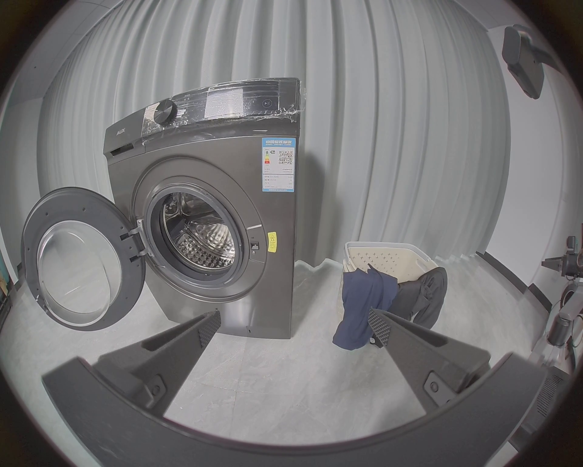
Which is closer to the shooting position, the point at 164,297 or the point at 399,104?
the point at 164,297

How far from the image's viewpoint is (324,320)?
2.235 feet

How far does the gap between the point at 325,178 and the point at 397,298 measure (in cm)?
63.2

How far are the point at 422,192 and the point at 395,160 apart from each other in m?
0.371

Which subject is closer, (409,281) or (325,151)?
(409,281)

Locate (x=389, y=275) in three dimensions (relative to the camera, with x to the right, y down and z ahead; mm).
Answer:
(312, 135, 441)

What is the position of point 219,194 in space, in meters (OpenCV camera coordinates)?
(-0.166, -0.090, 0.339)

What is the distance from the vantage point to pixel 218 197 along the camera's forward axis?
343 millimetres

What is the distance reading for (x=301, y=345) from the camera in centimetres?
56.5

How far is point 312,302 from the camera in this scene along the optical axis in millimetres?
782

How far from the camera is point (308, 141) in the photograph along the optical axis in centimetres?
77.6

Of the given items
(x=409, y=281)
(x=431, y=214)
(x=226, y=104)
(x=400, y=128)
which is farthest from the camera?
(x=431, y=214)

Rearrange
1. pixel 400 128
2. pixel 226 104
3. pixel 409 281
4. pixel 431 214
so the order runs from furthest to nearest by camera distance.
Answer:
pixel 431 214, pixel 400 128, pixel 409 281, pixel 226 104

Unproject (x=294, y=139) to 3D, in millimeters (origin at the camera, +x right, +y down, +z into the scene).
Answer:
(7, -183, 280)

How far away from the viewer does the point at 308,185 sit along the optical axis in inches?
33.97

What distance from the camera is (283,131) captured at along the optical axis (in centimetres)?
27.4

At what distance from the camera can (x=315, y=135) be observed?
74.2 cm

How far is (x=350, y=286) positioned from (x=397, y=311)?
0.696 feet

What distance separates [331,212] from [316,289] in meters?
0.464

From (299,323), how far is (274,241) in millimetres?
500

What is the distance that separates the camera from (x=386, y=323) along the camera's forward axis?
7.6cm

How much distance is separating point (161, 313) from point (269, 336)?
584mm
